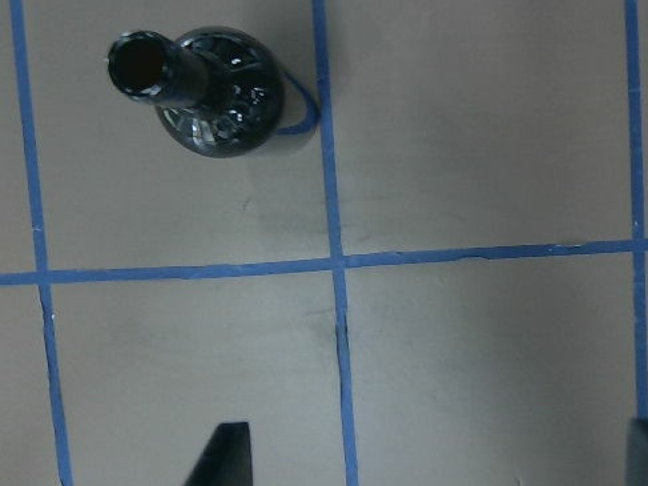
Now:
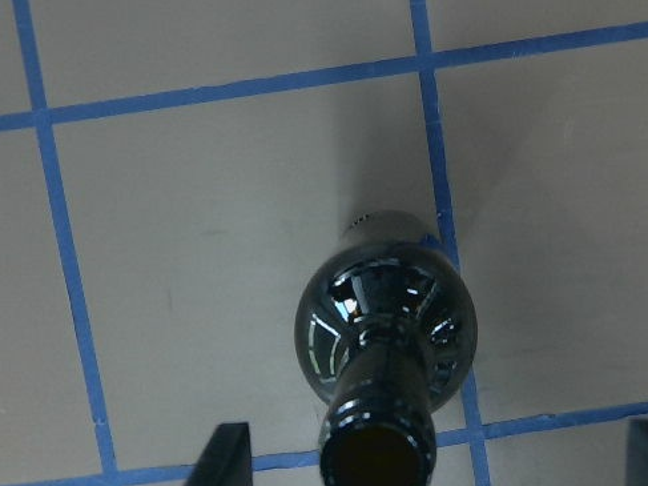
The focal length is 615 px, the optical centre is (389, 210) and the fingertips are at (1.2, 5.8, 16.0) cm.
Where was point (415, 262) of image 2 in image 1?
[253, 47]
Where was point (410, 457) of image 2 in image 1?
[159, 66]
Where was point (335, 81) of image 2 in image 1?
out of view
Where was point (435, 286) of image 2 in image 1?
[257, 64]
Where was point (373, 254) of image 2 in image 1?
[216, 33]
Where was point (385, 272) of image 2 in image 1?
[224, 41]
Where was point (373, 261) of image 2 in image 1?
[217, 34]
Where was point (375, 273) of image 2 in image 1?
[215, 39]
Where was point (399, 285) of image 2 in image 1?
[230, 52]
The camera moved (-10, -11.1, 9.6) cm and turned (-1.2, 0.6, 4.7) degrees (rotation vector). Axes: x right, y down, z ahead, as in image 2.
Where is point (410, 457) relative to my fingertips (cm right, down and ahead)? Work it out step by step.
In image 1: (159, 66)
Lens distortion: small
Without the rotation = (159, 66) rotated by (1.2, -0.6, -4.7) degrees = (139, 72)
Disparity in y = 72 - 457 = -385 px
Pixels from centre = 72 - 210 = -138 px
Depth = (focal length * move down - pixels from centre * move ahead) / disparity = (615 * (-11.1) - (-138) * 9.6) / (-385) = (-6826.5 - (-1324.8)) / (-385) = -5501.7 / (-385) = 14.3 cm
Right of the camera = (x - centre x) * depth / focal length = (410 - 389) * 14.3 / 615 = 0.5 cm
Down from the camera = (y - centre y) * depth / focal length = (457 - 210) * 14.3 / 615 = 5.7 cm
Offset = (right, down, depth) - fingertips = (0.5, 5.7, 14.3) - (1.2, 5.8, 16.0) = (-0.7, -0.1, -1.7) cm
If I closed now, would that point be between the fingertips? yes
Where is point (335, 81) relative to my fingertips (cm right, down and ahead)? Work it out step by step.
In image 1: out of view, so can't triangulate
Depth ~ 37.9 cm
Right of the camera = (x - centre x) * depth / focal length = (335 - 389) * 37.9 / 615 = -3.3 cm
Down from the camera = (y - centre y) * depth / focal length = (81 - 210) * 37.9 / 615 = -7.9 cm
Offset = (right, down, depth) - fingertips = (-3.3, -7.9, 37.9) - (1.2, 5.8, 16.0) = (-4.5, -13.7, 21.9) cm
If I closed now, would that point be between the fingertips? no
